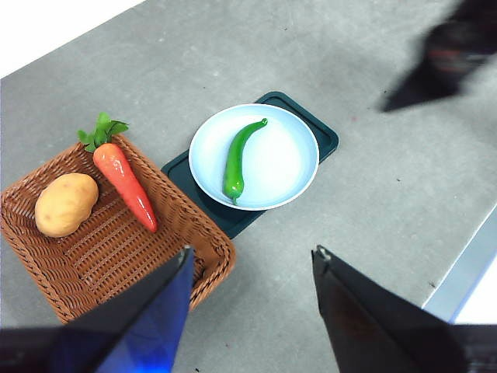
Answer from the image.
Measured horizontally, which side edge of the photo is a shorter distance from the tan potato: left or right? Left.
Suppose a check flags an error unless the tan potato sits left of the gripper from the camera's view. Would the check pass? Yes.
Which way should the gripper drift, left or right, to steer clear of the wicker basket at 85,267? Right.
